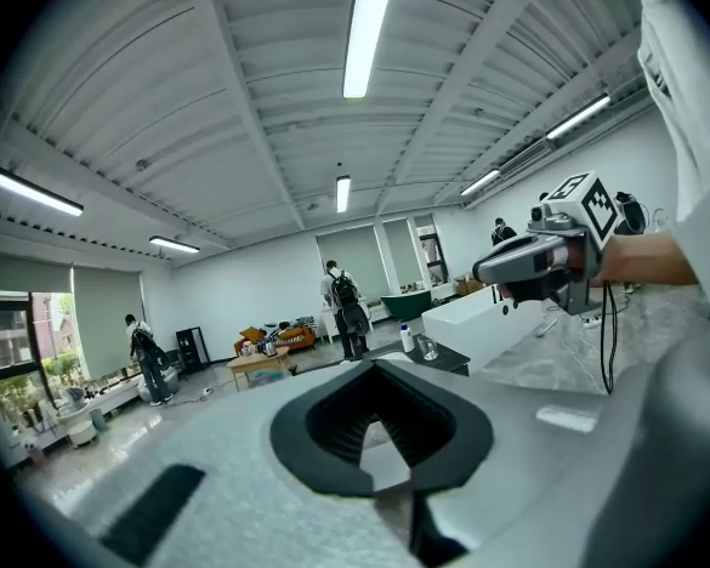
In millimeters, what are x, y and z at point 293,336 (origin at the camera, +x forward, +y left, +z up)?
(3708, 1296, -1110)

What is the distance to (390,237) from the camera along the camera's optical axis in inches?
189.23

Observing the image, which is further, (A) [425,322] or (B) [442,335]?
(A) [425,322]

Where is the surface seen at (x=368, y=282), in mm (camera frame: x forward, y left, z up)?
(4744, -347, 47)

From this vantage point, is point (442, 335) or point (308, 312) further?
point (308, 312)

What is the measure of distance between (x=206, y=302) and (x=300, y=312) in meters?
2.50

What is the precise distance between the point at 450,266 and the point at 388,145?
12.258 feet

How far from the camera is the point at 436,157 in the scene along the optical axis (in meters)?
2.59

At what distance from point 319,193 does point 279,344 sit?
3.12 metres

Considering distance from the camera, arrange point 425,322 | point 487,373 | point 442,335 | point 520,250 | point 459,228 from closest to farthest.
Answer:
point 520,250, point 487,373, point 442,335, point 425,322, point 459,228

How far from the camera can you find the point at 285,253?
14.385ft

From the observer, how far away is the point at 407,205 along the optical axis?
4558 millimetres

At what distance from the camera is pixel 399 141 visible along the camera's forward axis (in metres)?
2.08

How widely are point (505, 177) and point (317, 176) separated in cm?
418.2

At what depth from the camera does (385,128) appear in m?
1.79

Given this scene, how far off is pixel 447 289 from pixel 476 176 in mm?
3003

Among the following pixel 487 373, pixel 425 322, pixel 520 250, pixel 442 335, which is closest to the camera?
pixel 520 250

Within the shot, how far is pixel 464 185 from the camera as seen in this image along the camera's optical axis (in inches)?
145.16

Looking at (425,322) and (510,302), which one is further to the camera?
(425,322)

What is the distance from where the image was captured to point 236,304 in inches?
164.29

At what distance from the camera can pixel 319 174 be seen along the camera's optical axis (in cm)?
253.7

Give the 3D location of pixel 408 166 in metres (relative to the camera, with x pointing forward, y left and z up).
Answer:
(2.529, -0.841, 1.880)

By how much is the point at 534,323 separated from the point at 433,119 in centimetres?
279.7
